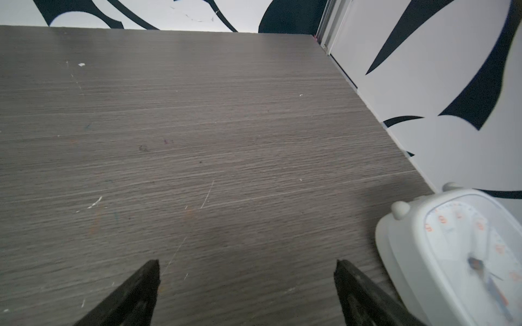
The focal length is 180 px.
How far is it, along the gripper's heading, from the fingertips to the white square clock at [465, 254]? No need to be exact. Spell it out. Twenty millimetres.
In which direction and by how much should the end effector translate sideways to align with the white square clock at [465, 254]? No need to be exact. Spell it out. Right by one hundred forty-four millimetres.
